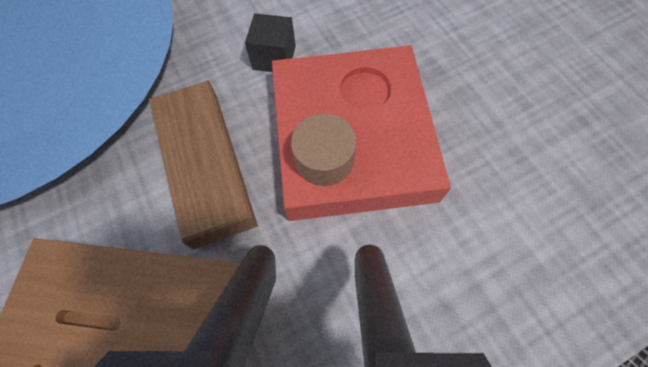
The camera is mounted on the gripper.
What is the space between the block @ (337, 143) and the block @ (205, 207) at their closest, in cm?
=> 1.7
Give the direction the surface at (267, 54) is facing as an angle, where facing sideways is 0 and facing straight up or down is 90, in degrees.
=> 0
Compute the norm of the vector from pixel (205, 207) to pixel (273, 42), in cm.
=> 10.9
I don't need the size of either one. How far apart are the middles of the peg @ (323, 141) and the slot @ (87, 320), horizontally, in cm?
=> 12.7
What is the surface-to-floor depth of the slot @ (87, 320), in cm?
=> 0.5
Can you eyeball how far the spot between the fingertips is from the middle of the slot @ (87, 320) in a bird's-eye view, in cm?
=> 9.7
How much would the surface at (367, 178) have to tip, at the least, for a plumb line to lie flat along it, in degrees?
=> 90
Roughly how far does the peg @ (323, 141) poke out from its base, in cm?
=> 2.0
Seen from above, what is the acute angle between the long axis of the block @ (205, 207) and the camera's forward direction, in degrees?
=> 17
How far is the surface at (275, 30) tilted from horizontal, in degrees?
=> 0
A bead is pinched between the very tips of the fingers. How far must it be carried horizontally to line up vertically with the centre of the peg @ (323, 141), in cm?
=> 6.1
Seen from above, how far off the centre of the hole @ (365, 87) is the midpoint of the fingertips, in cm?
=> 11.0
